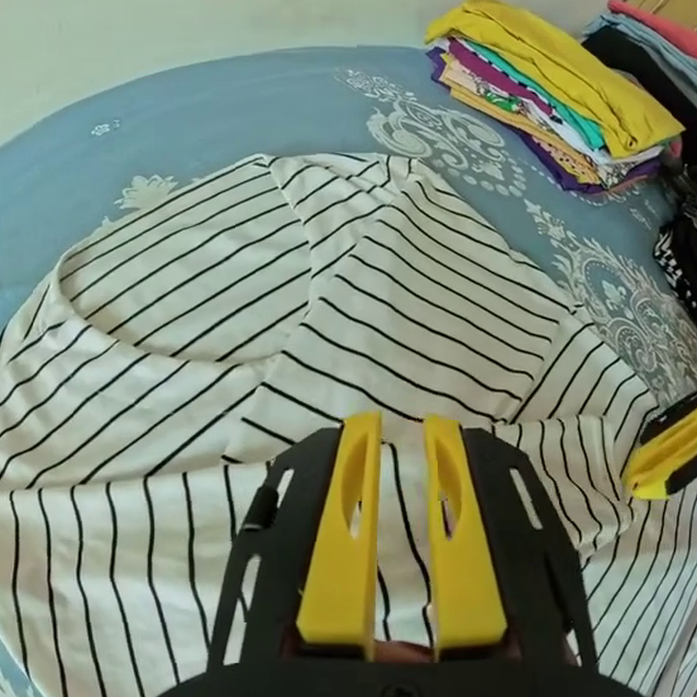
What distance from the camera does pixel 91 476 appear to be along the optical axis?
0.811ft

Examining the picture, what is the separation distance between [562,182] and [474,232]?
0.383 m

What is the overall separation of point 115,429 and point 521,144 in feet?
2.904

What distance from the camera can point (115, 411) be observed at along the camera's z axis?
0.932ft

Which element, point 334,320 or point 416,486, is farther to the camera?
point 334,320

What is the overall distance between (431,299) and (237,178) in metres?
0.296

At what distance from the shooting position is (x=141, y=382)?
0.981ft

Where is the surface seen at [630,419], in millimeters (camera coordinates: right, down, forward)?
(380, 78, 375)

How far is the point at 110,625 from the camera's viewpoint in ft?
0.607

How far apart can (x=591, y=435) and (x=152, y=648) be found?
47.9 cm

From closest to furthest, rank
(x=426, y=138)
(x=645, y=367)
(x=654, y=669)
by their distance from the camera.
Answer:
(x=654, y=669), (x=645, y=367), (x=426, y=138)

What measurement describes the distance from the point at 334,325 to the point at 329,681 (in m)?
0.317

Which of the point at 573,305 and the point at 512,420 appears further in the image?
the point at 573,305

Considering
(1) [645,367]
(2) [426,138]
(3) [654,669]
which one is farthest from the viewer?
(2) [426,138]

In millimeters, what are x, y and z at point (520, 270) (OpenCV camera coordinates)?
(220, -112, 432)

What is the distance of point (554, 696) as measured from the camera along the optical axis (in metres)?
0.030

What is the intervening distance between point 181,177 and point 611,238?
30.07 inches

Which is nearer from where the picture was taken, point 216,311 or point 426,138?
point 216,311

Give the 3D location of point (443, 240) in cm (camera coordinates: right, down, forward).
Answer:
(11.8, -14.3, 44.8)

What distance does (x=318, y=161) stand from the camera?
464mm

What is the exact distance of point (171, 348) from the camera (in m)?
0.322

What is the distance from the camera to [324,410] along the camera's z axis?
302mm

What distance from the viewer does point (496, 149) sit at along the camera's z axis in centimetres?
63.6
